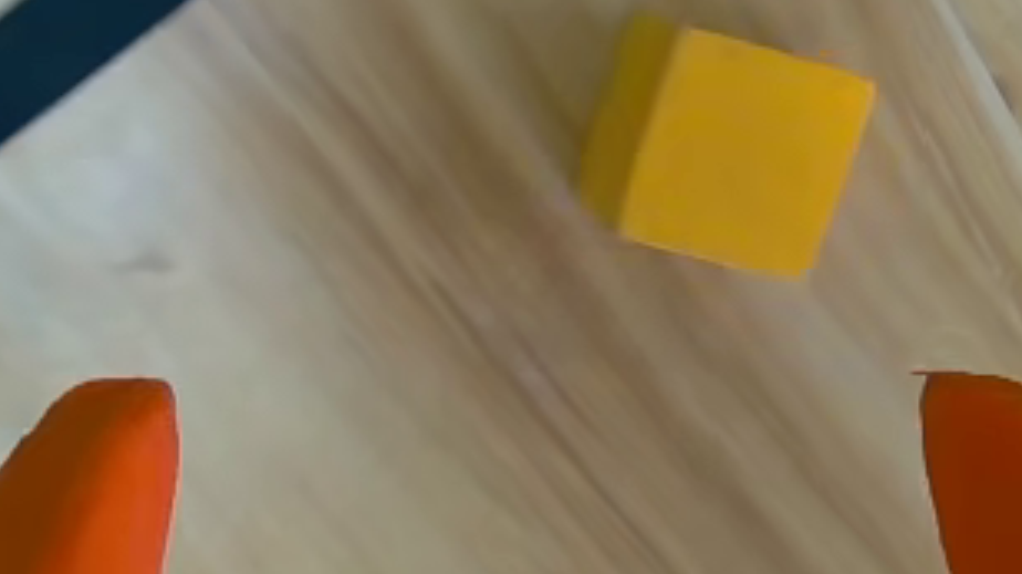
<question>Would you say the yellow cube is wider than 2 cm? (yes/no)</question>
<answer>Yes.</answer>
